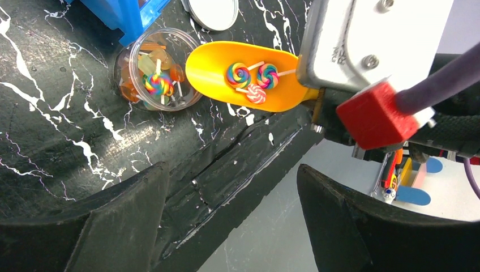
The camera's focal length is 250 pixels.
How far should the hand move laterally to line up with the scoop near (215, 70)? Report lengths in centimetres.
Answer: 1.9 cm left.
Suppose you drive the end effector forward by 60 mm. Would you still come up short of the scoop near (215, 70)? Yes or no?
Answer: Yes.
